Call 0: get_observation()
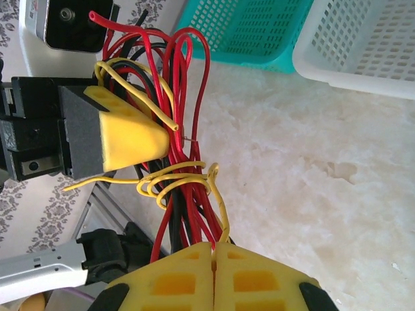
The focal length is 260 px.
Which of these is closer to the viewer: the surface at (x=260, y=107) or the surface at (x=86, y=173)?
The surface at (x=86, y=173) is the nearer one.

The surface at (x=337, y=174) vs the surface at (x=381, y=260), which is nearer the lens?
Should be the surface at (x=381, y=260).

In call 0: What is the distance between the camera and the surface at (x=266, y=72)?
Maybe 19.1 in.

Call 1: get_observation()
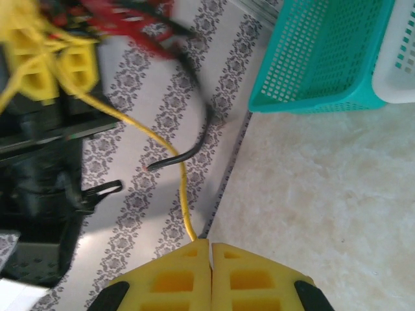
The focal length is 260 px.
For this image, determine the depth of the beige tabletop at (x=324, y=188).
It's about 16.8 in away.

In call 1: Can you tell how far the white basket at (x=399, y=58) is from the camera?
Looks like 11.3 in.

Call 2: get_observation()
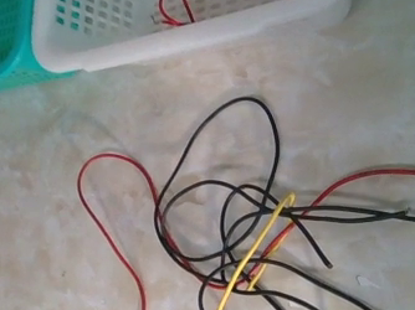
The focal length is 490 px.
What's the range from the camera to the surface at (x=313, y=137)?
That's 14.5 in.

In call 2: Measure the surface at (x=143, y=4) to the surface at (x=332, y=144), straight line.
Best guess: 9.0 in.

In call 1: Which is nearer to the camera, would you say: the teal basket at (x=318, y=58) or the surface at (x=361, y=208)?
I'd say the surface at (x=361, y=208).

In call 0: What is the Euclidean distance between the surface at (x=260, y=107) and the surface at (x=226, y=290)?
I'd say 17.3 in.

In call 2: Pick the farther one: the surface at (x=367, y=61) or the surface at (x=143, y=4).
The surface at (x=143, y=4) lies farther out.

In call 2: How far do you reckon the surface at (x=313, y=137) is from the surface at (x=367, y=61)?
Looks like 2.5 in.

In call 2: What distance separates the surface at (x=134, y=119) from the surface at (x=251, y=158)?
It's about 5.1 in.

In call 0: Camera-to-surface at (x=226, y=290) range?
2.4 in from the camera.

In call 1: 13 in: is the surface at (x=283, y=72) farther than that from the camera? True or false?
true

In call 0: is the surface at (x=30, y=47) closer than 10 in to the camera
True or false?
true

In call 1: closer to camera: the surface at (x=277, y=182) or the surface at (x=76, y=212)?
Should be the surface at (x=76, y=212).

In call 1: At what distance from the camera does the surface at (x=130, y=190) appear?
Close to 27.4 in.

